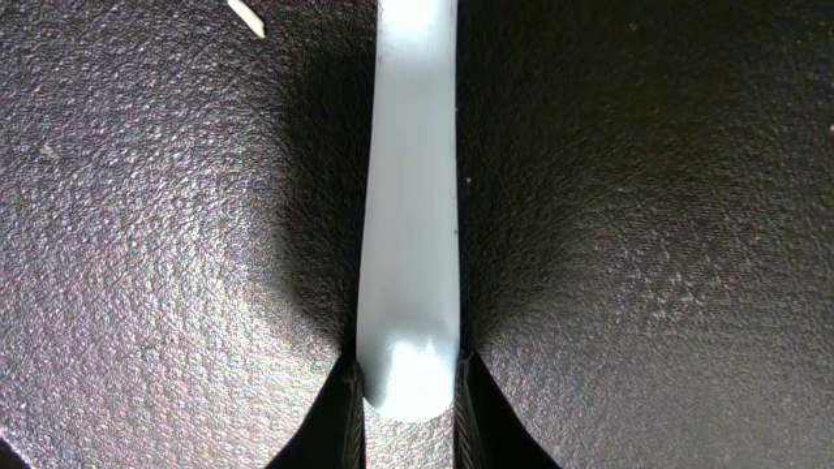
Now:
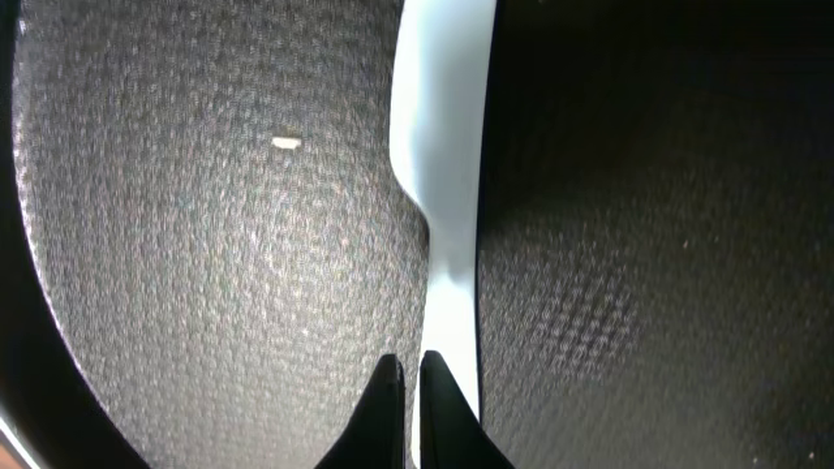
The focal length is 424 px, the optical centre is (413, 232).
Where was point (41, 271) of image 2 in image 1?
out of view
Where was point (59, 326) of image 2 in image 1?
out of view
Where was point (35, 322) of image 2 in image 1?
out of view
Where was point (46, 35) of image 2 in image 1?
out of view
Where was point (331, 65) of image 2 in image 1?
out of view
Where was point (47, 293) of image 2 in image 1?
out of view
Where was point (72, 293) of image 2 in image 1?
out of view
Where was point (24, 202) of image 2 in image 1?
out of view
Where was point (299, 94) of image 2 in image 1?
out of view
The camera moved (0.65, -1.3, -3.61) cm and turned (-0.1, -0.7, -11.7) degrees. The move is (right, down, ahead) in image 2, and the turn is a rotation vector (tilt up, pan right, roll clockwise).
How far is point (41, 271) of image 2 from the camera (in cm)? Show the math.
Match in image 1: out of view, so can't triangulate
Depth by eye ≈ 12.8 cm
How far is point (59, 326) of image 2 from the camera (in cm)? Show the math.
Match in image 1: out of view, so can't triangulate
Depth by eye ≈ 13.5 cm
